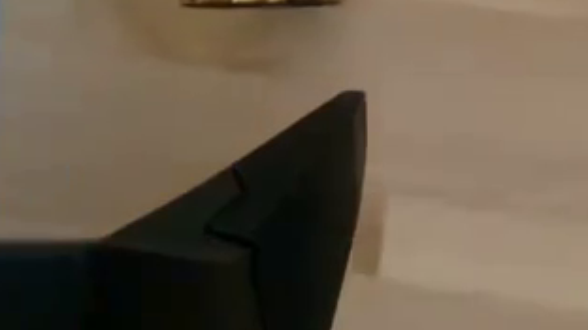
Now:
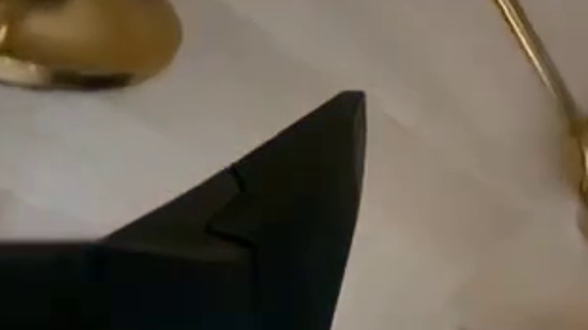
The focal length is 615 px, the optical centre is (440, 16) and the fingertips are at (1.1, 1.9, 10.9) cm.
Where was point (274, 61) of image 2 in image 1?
[410, 7]
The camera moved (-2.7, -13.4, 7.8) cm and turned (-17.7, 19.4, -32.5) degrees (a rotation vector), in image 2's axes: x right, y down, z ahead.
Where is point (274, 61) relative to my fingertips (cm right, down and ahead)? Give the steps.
Match in image 1: (410, 7)
Lens distortion: small
Corrected for the turn = (410, 7) rotated by (17.7, -19.4, 32.5) degrees = (261, -270)
Shift in y = -270 - 61 = -331 px
Pixels from centre = -270 - 16 = -286 px
Depth = (focal length * move down - pixels from centre * move ahead) / shift = (615 * (-13.4) - (-286) * 7.8) / (-331) = (-8241 - (-2230.8)) / (-331) = -6010.2 / (-331) = 18.2 cm
Right of the camera = (x - centre x) * depth / focal length = (274 - 440) * 18.2 / 615 = -4.9 cm
Down from the camera = (y - centre y) * depth / focal length = (61 - 16) * 18.2 / 615 = 1.3 cm
From the fingertips = (right, down, depth) - fingertips = (-4.9, 1.3, 18.2) - (1.1, 1.9, 10.9) = (-6.0, -0.6, 7.3) cm
Between the fingers? no
